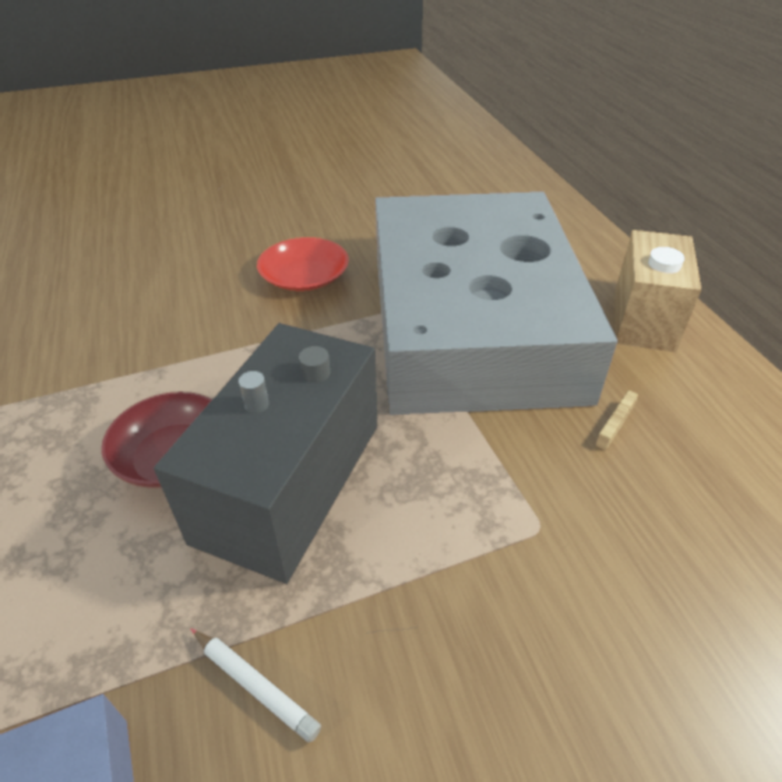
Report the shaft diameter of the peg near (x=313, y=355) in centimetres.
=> 1.8 cm
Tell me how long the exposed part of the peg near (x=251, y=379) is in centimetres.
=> 2.0 cm
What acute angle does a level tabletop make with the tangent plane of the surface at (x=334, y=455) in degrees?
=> 90°
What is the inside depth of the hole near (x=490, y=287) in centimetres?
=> 1.4 cm
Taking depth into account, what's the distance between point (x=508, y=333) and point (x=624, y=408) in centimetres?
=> 10.4 cm
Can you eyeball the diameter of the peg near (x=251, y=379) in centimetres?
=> 1.4 cm
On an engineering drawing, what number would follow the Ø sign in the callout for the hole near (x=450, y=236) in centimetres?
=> 3.2 cm
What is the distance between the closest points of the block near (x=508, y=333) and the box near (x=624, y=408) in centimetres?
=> 1.5 cm
